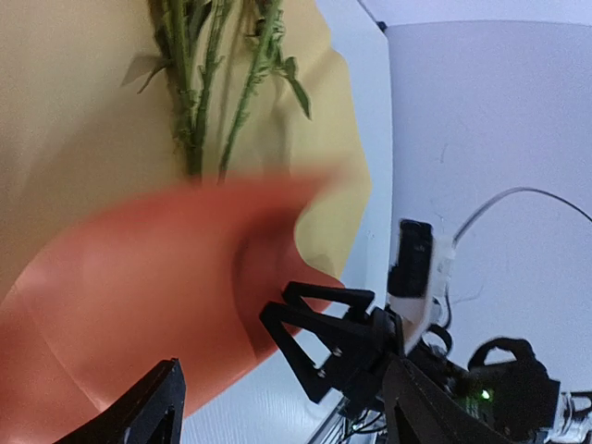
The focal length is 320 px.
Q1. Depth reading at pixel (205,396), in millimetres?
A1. The depth of pixel (205,396) is 194 millimetres.

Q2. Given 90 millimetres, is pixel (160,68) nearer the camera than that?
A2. no

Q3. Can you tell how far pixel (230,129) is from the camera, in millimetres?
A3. The distance between the lens and pixel (230,129) is 219 millimetres.

